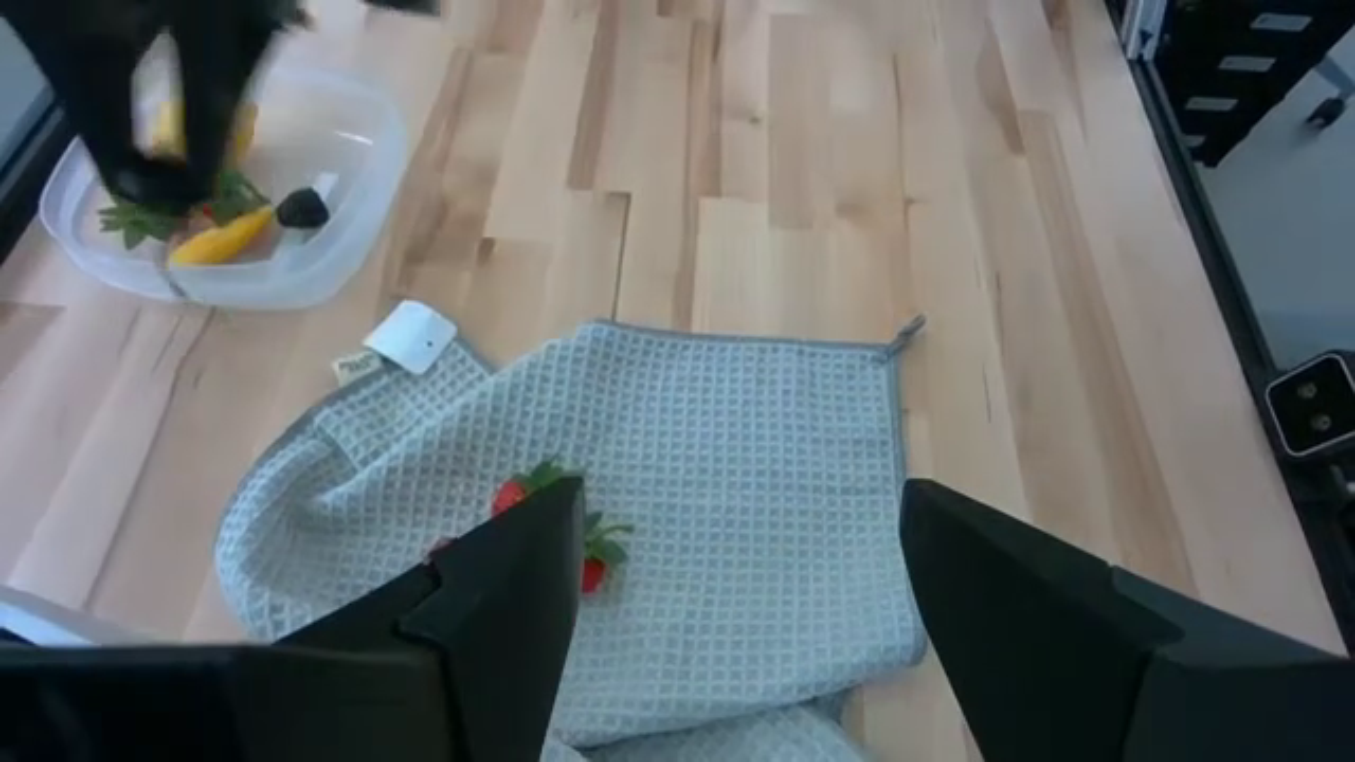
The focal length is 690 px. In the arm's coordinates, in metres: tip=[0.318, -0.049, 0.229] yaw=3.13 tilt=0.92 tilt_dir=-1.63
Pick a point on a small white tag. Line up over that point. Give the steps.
Small white tag: at (411, 337)
Spot straight below the gripper: (680, 700)
Error right in the image ≈ -0.148 m
Error up in the image ≈ 0.179 m
Image right, in the arm's axes = (cos(yaw), sin(yaw)) = (cos(3.13), sin(3.13)) = (-1.000, 0.012)
Image up, in the arm's axes = (-sin(yaw), cos(yaw)) = (-0.012, -1.000)
Move = error right × image right + error up × image up = -0.148 × (-1.000, 0.012) + 0.179 × (-0.012, -1.000) = (0.146, -0.181) m
Goal = tip + move = (0.318, -0.049) + (0.146, -0.181) = (0.464, -0.230) m
Distance to move = √(0.146² + (-0.181)²) = 0.233 m
Already lined up (within 0.02 m)? 0.233 ≥ 0.02, so no
